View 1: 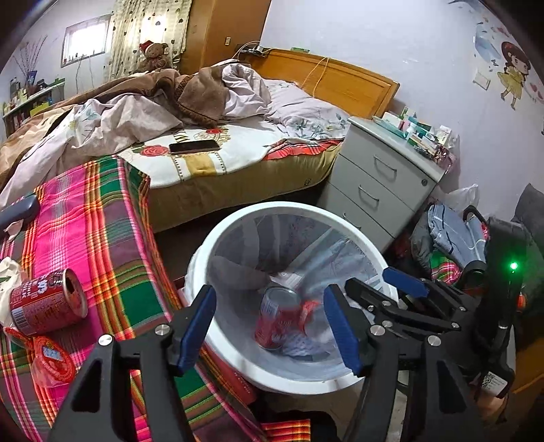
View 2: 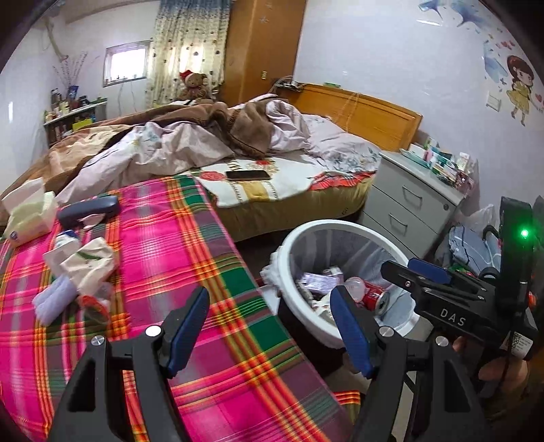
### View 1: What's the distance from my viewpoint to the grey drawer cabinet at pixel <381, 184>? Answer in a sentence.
It's 67.0 cm away.

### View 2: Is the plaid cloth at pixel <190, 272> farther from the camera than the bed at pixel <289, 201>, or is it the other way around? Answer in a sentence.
It would be the bed.

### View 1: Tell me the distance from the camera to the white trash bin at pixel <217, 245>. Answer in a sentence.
I'd say 23.0 cm.

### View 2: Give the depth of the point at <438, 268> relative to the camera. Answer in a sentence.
Its depth is about 17.3 cm.

